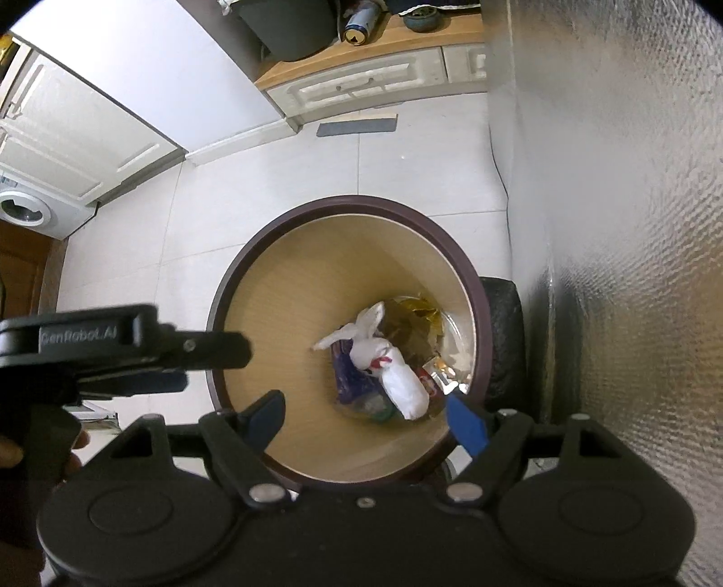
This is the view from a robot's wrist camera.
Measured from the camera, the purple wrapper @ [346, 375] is four hundred thirty-two millimetres away.
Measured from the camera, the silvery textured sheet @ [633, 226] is one hundred twenty-nine millimetres away.
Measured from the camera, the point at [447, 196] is seven hundred sixty-five millimetres away.
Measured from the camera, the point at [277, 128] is nine hundred fourteen millimetres away.
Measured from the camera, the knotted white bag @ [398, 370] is four hundred four millimetres away.
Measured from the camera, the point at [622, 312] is one hundred fifty-two millimetres away.
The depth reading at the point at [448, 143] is seven hundred eighty-five millimetres.
